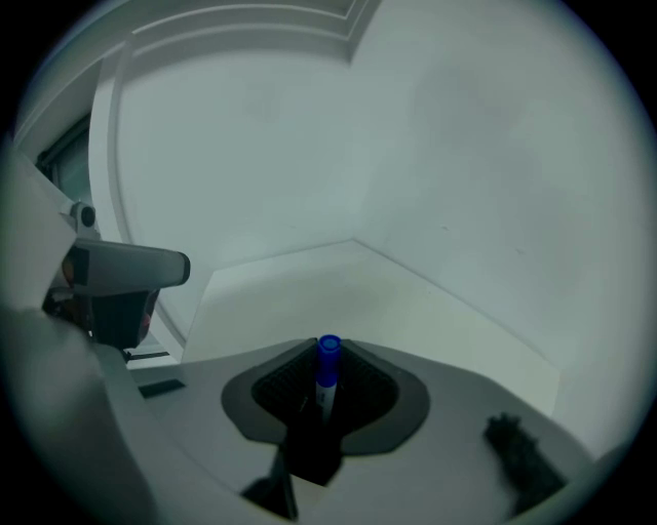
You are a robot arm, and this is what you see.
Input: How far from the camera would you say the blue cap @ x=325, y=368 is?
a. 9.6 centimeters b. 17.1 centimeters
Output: a
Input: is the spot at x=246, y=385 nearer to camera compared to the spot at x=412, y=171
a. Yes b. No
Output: a
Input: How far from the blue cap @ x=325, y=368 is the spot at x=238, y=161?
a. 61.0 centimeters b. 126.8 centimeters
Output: a
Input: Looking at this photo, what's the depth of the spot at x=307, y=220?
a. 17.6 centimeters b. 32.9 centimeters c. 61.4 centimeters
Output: c
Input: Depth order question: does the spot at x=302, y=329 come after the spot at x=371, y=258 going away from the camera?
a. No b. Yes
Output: a
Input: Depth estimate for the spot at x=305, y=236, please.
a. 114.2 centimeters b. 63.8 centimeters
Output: b
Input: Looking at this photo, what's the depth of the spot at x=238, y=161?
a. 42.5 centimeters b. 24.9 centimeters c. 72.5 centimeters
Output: a
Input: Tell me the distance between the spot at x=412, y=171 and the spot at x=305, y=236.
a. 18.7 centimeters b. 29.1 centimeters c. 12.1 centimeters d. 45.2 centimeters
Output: d
